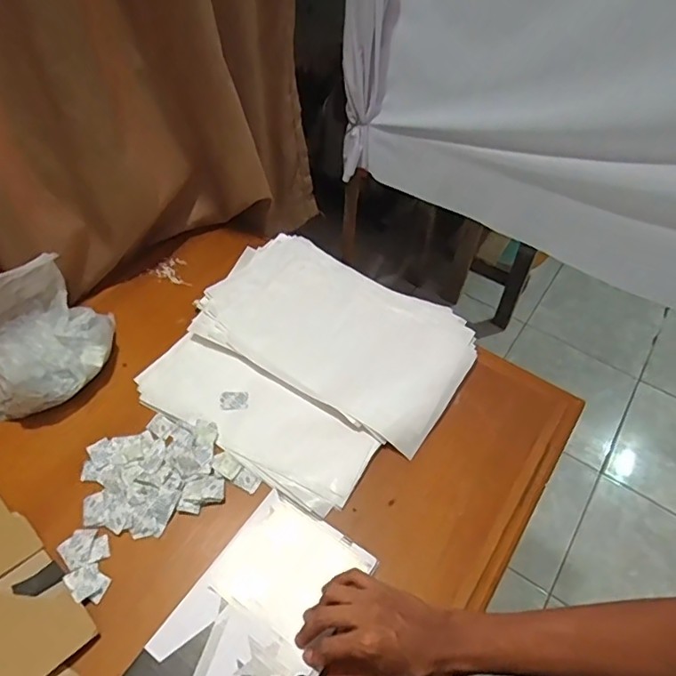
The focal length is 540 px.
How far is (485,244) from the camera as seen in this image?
5.799ft

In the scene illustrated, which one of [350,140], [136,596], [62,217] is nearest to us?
[136,596]

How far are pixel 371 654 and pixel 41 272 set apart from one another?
696 millimetres

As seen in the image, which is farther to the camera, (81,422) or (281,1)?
(281,1)

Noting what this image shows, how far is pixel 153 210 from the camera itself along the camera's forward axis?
92.0 centimetres

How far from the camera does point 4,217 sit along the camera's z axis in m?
0.752

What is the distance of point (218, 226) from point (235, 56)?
0.299 m

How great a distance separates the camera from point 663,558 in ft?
4.791

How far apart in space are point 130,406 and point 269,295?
0.915 feet

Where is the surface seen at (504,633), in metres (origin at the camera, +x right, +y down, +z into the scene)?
(0.146, 0.259, 0.475)

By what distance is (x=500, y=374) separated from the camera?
0.869 m

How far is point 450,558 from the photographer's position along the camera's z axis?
697 millimetres

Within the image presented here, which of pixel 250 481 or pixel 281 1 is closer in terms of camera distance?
pixel 250 481

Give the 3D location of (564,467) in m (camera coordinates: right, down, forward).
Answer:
(0.670, 0.383, 1.605)

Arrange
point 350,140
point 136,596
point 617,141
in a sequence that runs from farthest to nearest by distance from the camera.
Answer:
point 350,140, point 617,141, point 136,596

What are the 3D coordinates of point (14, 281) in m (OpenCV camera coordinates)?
(-0.472, -0.082, 0.791)

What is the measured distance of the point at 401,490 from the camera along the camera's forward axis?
74.3 centimetres

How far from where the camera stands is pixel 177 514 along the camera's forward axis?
0.716 m

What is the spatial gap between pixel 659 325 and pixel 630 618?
1795 mm

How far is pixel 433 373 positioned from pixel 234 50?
0.611 m

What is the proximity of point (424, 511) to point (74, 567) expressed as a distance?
0.449m

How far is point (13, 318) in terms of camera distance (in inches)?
31.55

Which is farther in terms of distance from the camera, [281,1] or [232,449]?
[281,1]
